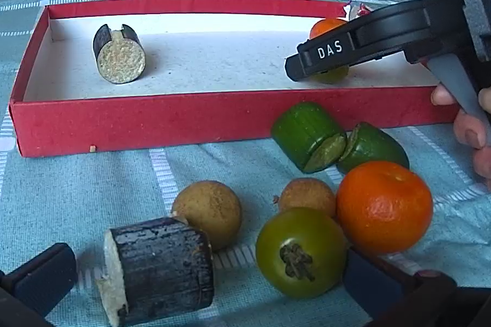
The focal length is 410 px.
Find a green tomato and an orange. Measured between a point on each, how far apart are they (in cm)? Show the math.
Green tomato: at (301, 247), depth: about 13.4 cm
Orange: at (383, 202), depth: about 15.7 cm
Gap across the image: about 4.2 cm
Depth gap = 15.7 - 13.4 = 2.3 cm
Distance = sqrt(gap across the image^2 + depth gap^2) = sqrt(4.2^2 + 2.3^2) = 4.8 cm
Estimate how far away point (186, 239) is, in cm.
13.0
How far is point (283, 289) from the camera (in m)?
0.137
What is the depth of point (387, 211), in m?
0.156
